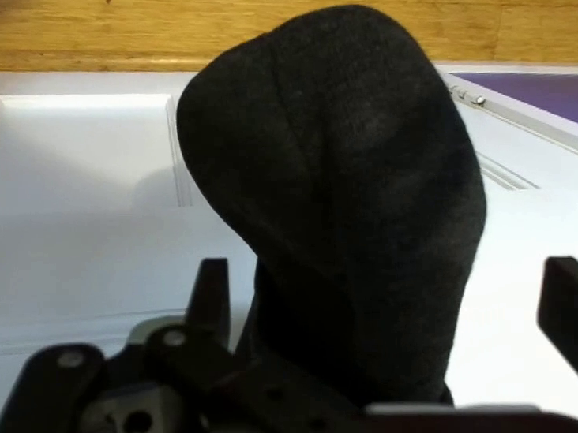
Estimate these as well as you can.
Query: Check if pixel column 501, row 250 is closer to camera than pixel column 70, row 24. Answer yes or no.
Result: yes
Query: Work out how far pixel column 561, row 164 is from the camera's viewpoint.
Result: about 731 millimeters
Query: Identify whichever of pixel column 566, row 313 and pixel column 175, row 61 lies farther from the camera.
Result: pixel column 175, row 61
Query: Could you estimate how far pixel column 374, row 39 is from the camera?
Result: about 219 millimeters
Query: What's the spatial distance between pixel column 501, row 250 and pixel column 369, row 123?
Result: about 344 millimeters
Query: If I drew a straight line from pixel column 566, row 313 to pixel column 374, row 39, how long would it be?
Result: about 122 millimeters
